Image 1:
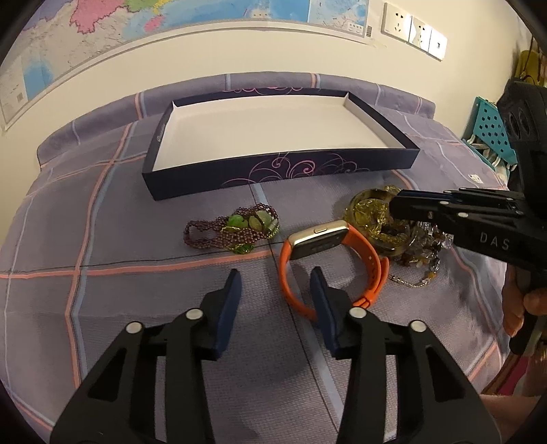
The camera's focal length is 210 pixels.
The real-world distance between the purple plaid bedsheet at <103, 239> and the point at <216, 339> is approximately 147 millimetres.
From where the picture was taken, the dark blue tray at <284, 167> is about 179 millimetres away.
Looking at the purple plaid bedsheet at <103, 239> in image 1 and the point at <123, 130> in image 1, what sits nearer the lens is the purple plaid bedsheet at <103, 239> in image 1.
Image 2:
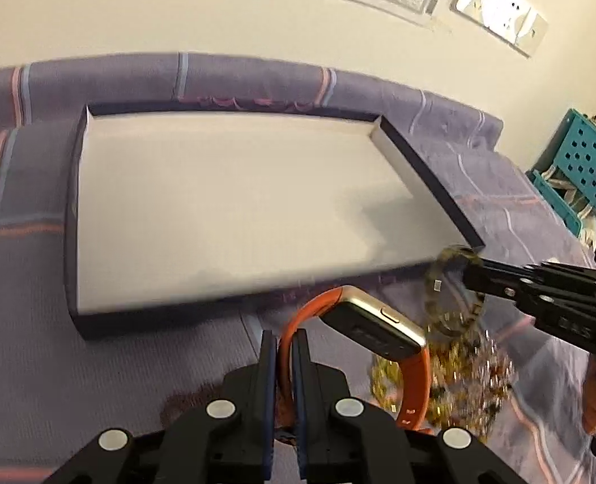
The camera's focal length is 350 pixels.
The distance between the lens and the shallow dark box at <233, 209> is 241 millimetres.
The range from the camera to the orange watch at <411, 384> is 123 millimetres.
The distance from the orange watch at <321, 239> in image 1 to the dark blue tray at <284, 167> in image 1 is 79 millimetres.
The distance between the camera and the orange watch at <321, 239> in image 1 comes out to 130 millimetres.
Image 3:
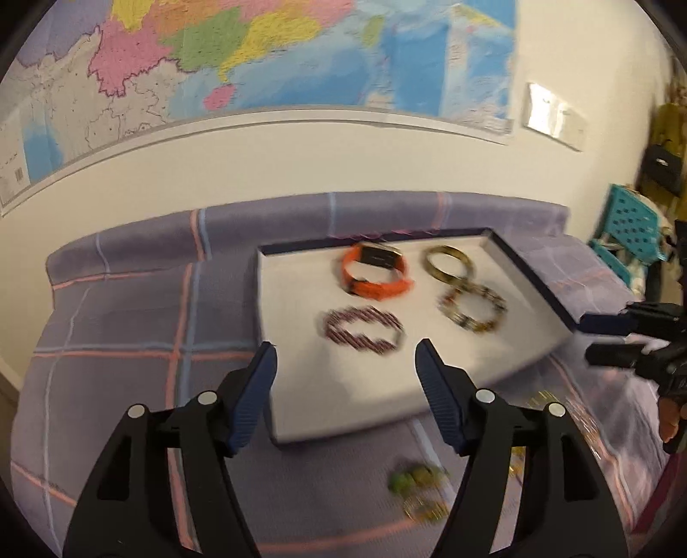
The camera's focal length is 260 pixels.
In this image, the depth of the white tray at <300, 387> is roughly 177 millimetres.
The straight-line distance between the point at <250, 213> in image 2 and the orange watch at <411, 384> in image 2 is 162 millimetres.
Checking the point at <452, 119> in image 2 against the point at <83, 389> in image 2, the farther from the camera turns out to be the point at <452, 119> in image 2.
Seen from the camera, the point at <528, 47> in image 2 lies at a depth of 454 millimetres.
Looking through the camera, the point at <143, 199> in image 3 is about 257 millimetres away.
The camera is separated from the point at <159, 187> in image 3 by 257 millimetres.
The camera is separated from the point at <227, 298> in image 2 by 166 millimetres.
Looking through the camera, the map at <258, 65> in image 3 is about 205 millimetres away.
